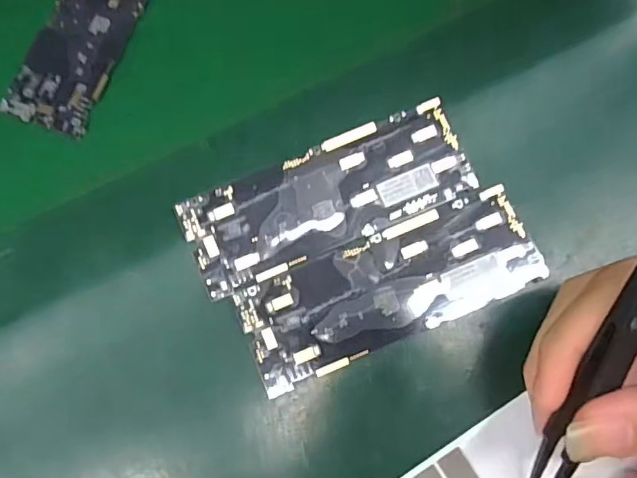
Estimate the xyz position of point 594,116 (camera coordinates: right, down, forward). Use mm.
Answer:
(123, -55, 231)

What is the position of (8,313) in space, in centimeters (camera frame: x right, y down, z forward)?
(-13.3, 3.2, 21.7)

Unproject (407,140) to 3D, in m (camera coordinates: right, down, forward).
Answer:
(0.039, -0.043, 0.225)

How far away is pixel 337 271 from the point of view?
8.47 inches

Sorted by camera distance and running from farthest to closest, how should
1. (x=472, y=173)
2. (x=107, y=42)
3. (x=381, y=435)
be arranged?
1. (x=107, y=42)
2. (x=472, y=173)
3. (x=381, y=435)

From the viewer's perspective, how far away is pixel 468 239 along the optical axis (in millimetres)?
217

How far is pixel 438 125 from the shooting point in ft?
0.741

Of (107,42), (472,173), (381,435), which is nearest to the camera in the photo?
(381,435)

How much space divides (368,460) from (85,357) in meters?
0.125

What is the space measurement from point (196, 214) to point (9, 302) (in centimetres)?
8.9

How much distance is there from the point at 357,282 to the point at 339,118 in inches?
2.87

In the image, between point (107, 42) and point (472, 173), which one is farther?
point (107, 42)

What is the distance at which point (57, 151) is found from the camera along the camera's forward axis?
0.236m

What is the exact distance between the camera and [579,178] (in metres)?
0.224

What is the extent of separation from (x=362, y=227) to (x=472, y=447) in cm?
9.7

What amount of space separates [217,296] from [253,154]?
6.4 centimetres

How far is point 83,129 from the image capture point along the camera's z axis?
24.1cm

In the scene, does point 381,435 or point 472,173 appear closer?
point 381,435

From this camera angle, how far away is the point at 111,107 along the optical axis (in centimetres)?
24.3

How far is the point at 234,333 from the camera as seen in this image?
0.212 meters

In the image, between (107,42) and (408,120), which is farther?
(107,42)

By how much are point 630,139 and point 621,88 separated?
0.024 meters

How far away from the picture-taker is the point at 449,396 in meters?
0.205
